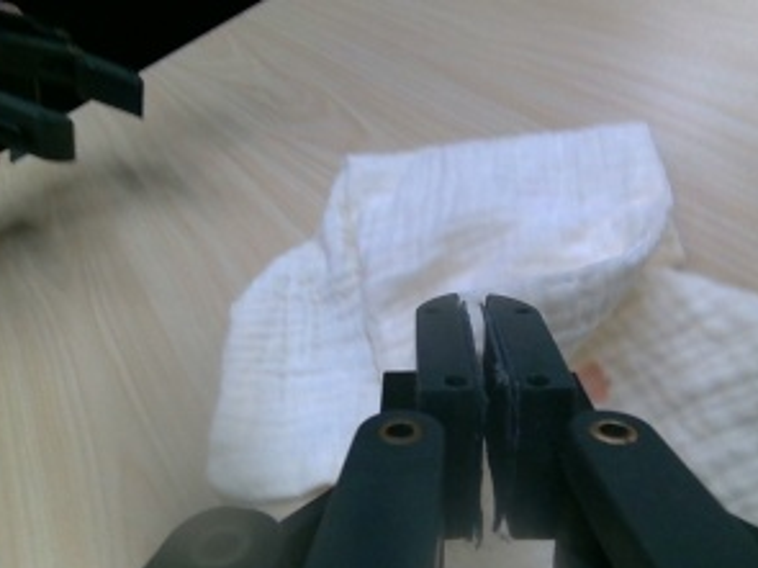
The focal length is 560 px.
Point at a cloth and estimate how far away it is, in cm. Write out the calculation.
Pixel: (525, 217)
Edges: (221, 386), (653, 148)
Span in the image = sqrt((653 - 221)**2 + (386 - 148)**2) = 493 px
True span ~ 20.2 cm
Depth = focal length * true span / span in the image = 560 * 20.2 / 493 = 22.9 cm
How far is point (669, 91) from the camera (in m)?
0.28
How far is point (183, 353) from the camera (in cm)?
25.3
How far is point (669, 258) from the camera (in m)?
0.21
